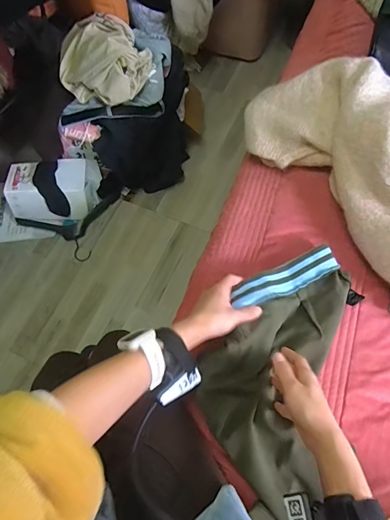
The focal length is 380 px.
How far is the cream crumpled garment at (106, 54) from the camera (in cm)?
106.2
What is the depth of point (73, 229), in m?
1.207
